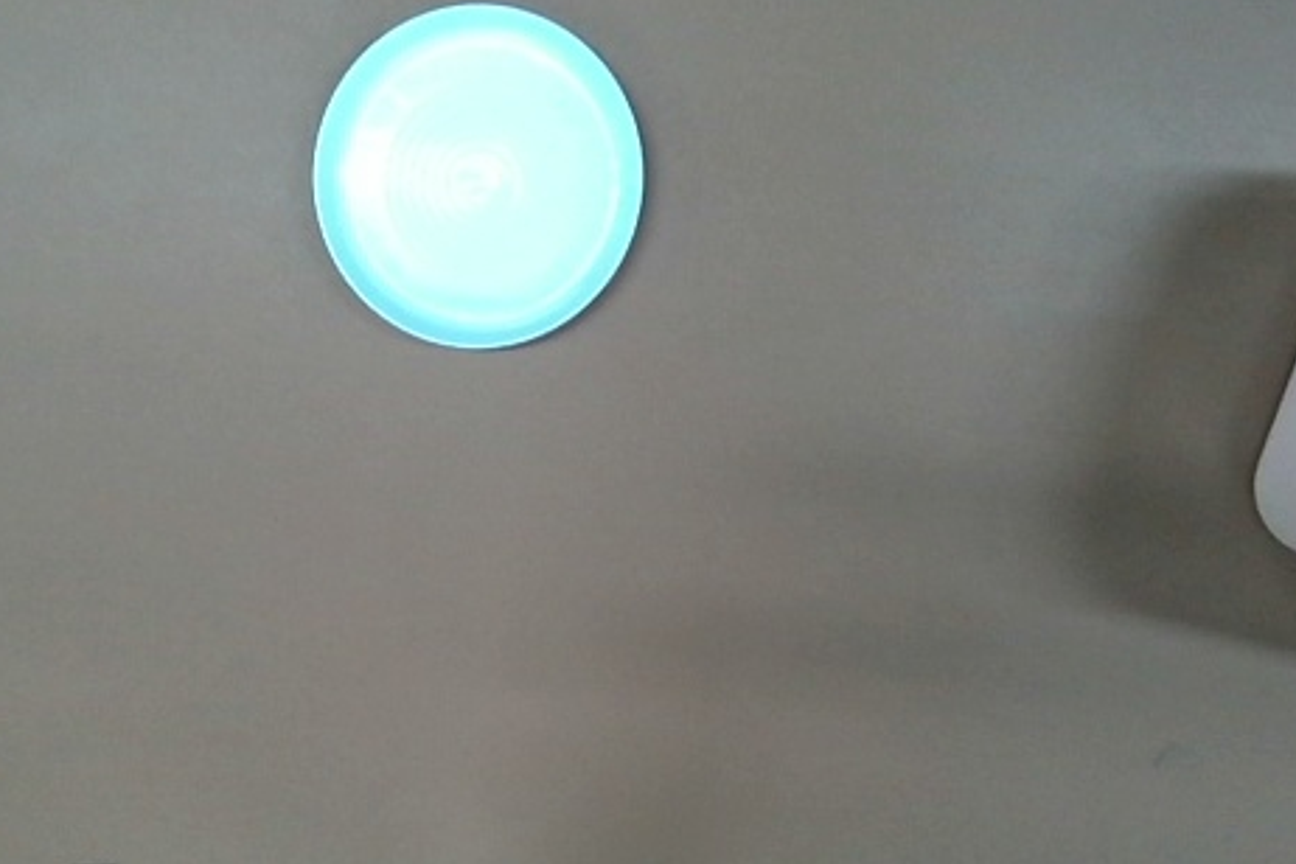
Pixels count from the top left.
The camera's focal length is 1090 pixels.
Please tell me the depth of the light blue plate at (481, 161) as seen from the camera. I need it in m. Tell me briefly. The light blue plate at (481, 161) appears at a camera distance of 0.611 metres.
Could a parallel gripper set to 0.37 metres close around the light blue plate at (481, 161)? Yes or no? Yes
